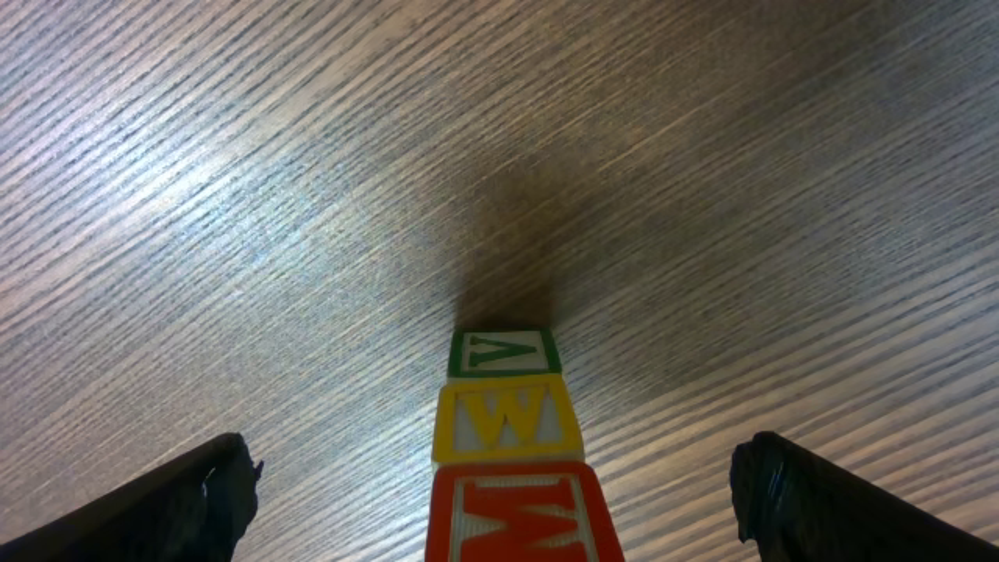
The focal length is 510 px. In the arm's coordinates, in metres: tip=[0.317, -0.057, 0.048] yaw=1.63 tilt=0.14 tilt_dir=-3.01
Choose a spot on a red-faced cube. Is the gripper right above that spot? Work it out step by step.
Red-faced cube: pixel (515, 512)
Where the gripper would land: (495, 461)
Error right in the picture ~ 0.004 m
Error up in the picture ~ -0.002 m
Picture right, in the arm's axes = (cos(yaw), sin(yaw)) = (cos(1.63), sin(1.63)) = (-0.059, 0.998)
Picture up, in the arm's axes = (-sin(yaw), cos(yaw)) = (-0.998, -0.059)
Move = error right * picture right + error up * picture up = 0.004 * (-0.059, 0.998) + (-0.002) * (-0.998, -0.059) = (0.002, 0.004) m
New position = tip + move = (0.317, -0.057) + (0.002, 0.004) = (0.319, -0.053) m
Length of the move = sqrt(0.002**2 + 0.004**2) = 0.004 m
Lined up (within 0.02 m)? 0.004 < 0.02, so yes
